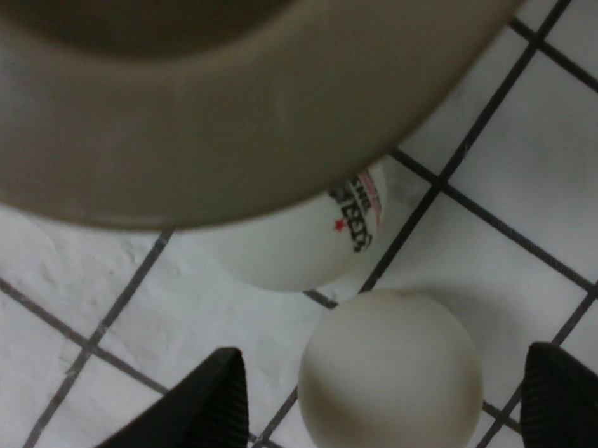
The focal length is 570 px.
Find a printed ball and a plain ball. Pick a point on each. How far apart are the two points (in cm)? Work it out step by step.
Printed ball: pixel (305, 254), depth ≈ 10.8 cm
Plain ball: pixel (390, 375), depth ≈ 11.6 cm
Gap in the image plane ≈ 3.0 cm
Depth gap = 11.6 - 10.8 = 0.8 cm
Distance = √(gap in the image plane² + depth gap²) = √(3.0² + 0.8²) = 3.1 cm
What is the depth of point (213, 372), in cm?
10.2
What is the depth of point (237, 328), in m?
0.145
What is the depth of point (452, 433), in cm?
11.9
